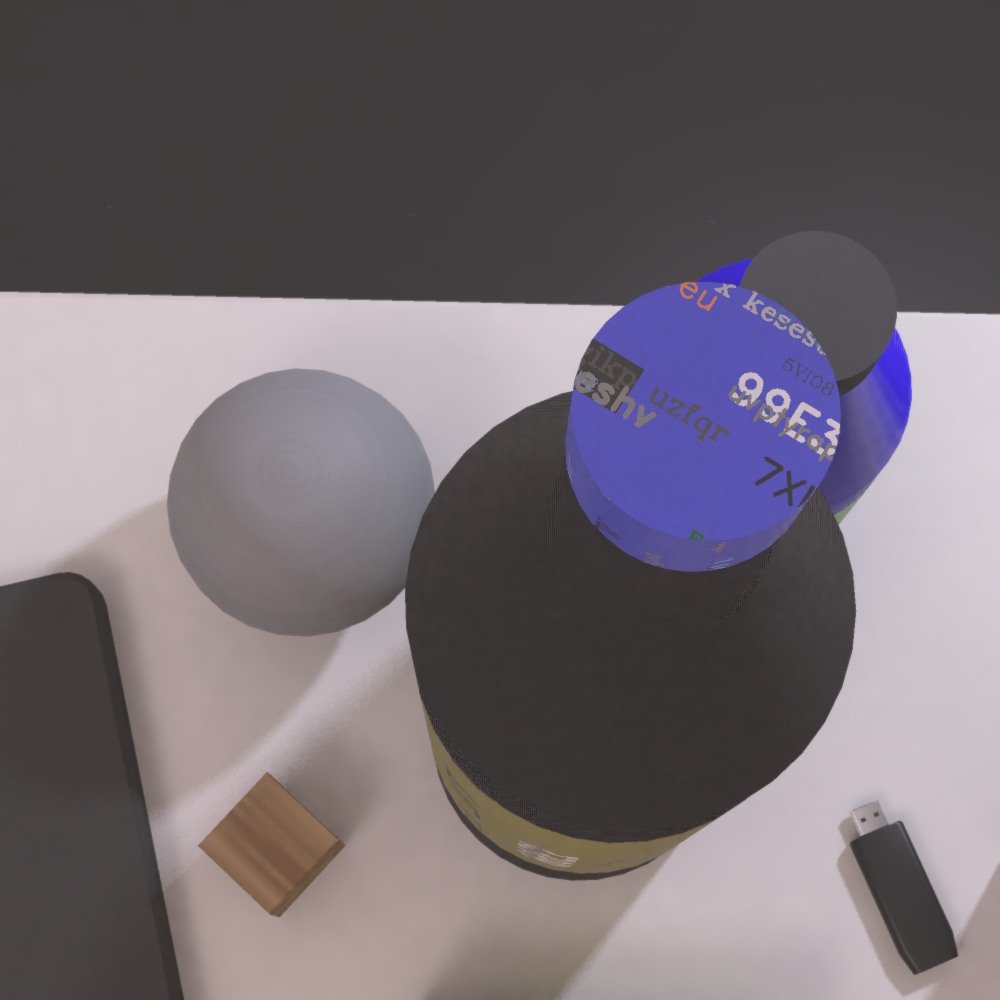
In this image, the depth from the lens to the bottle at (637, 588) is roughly 0.25 m.
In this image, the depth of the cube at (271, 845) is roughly 0.48 m.
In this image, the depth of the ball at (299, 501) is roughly 0.46 m.
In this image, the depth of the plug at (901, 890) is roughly 0.50 m.
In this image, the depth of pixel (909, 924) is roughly 0.49 m.
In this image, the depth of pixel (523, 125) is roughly 1.25 m.
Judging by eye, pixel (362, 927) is 0.50 m from the camera.
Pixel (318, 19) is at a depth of 1.27 m.
